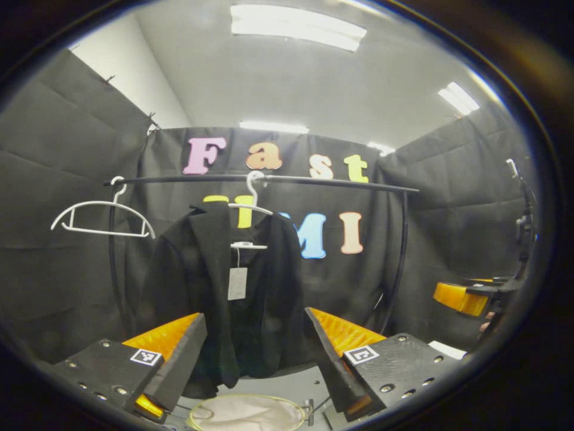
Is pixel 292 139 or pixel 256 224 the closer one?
pixel 256 224

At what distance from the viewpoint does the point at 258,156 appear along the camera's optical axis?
1173mm

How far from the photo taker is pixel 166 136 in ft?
3.49

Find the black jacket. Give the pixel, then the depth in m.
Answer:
(223,299), 0.288 m

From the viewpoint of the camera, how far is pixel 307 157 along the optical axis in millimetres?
1155

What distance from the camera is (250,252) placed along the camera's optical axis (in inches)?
18.26

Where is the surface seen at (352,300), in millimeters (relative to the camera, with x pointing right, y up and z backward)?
(380, -514, -914)

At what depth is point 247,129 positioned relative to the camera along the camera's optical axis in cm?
121.2

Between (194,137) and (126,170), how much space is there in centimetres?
53.5

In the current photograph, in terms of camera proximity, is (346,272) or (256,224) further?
(346,272)

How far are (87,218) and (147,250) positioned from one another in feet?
1.47

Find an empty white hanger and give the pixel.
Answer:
(102, 215)

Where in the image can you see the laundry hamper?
(247, 412)

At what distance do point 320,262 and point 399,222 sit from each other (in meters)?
0.52

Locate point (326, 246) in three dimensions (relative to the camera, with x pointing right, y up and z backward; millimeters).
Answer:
(215, -185, -1004)

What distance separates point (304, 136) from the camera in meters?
1.20

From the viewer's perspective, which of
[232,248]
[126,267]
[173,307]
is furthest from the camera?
[126,267]

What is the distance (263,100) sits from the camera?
2256mm

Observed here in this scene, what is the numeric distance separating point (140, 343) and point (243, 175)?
0.44m

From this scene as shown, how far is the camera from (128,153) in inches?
33.39
